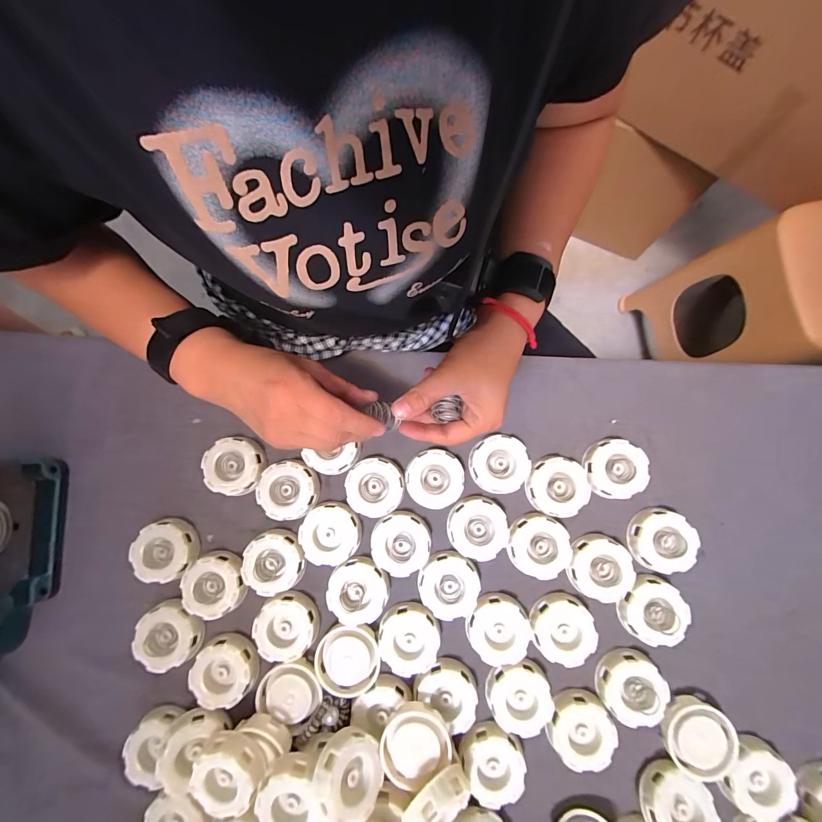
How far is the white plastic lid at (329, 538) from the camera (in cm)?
38.6
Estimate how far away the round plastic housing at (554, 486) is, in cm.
38.8
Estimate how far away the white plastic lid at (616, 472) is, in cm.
39.1
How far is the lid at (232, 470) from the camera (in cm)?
39.6
